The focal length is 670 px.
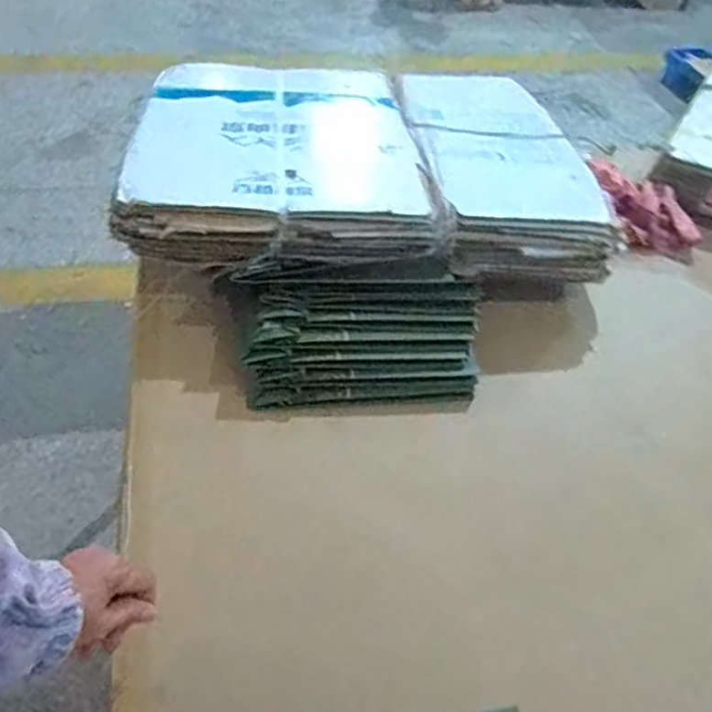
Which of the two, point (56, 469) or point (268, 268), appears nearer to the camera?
point (268, 268)

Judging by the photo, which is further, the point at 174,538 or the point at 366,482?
the point at 366,482

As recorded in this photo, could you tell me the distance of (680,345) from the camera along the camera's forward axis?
880 millimetres

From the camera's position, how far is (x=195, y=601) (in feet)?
2.075

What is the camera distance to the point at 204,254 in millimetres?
795

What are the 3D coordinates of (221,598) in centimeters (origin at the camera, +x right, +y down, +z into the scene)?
(-12.8, 23.0, 64.0)

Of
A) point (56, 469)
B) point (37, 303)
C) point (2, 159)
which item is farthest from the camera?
point (2, 159)

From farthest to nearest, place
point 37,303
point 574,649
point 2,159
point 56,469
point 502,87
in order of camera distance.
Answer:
point 2,159, point 37,303, point 56,469, point 502,87, point 574,649

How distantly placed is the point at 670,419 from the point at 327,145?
0.569 metres

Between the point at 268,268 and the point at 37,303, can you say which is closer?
the point at 268,268

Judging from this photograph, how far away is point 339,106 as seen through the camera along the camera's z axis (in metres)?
1.024

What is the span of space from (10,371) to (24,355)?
0.232 feet

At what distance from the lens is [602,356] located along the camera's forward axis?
2.837 feet

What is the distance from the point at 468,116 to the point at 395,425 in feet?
1.849

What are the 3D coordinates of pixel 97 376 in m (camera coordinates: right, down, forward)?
(-0.676, 0.052, 1.736)

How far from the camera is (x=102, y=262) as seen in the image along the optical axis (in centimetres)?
212.6

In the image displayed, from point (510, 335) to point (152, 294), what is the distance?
47.4cm

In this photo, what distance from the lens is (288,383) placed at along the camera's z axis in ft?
2.492

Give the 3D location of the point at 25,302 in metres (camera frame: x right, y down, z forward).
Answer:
(-0.960, -0.157, 1.924)

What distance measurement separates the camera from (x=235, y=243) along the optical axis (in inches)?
30.87

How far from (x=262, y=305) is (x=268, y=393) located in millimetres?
103

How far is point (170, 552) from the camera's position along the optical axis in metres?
0.654

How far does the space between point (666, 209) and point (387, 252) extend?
518 mm
